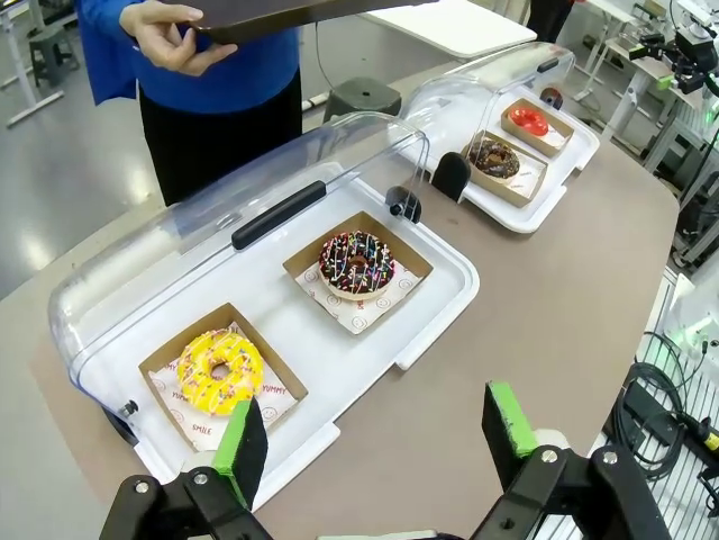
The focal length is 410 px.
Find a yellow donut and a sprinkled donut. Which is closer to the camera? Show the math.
Yellow donut: at (216, 396), depth ≈ 38.5 cm
Sprinkled donut: at (355, 259), depth ≈ 50.2 cm
Compare the depths: 38.5 < 50.2
Closer: yellow donut
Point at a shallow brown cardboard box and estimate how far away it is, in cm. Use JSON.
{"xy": [220, 317], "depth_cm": 44.7}
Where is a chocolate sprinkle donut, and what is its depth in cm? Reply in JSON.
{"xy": [490, 156], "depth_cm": 66.5}
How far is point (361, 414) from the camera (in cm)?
43.1
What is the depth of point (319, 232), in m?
0.555
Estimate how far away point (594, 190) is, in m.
0.711
